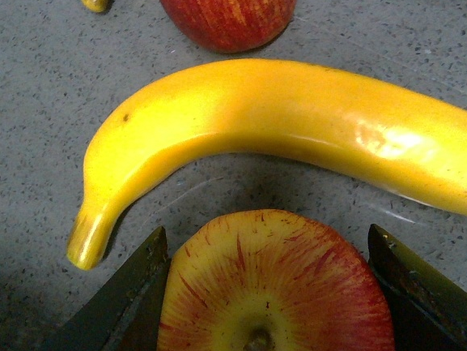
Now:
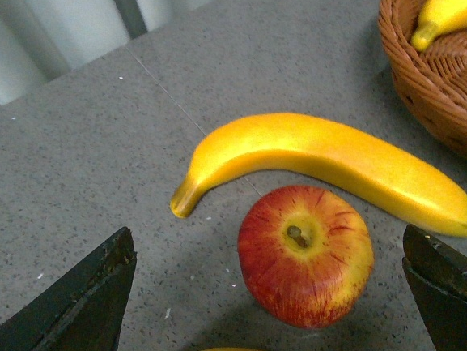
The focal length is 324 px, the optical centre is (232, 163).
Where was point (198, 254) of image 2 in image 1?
[128, 37]
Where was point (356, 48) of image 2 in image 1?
out of view
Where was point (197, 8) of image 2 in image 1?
out of view
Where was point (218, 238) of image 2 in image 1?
[144, 17]
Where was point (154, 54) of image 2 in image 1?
out of view
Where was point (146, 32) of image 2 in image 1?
out of view
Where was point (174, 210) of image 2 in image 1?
[86, 0]
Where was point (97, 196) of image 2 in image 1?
[6, 28]
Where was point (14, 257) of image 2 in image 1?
out of view
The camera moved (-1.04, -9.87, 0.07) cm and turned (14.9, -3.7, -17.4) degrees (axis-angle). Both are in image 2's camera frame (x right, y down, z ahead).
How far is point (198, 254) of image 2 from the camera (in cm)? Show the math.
In image 1: (128, 37)
Lens distortion: small
Corrected for the turn = (128, 37) rotated by (-14.9, 3.7, 17.4) degrees = (183, 107)
Shift in y = 107 - 254 = -147 px
Pixels from centre = 107 - 163 = -56 px
Depth = (focal length × move down - pixels from centre × move ahead) / shift = (324 × (-9.87) - (-56) × 0.07) / (-147) = (-3197.88 - (-3.92)) / (-147) = -3193.96 / (-147) = 21.7 cm
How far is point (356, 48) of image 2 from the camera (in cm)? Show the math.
In image 1: out of view, so can't triangulate
Estimated depth ≈ 32.2 cm
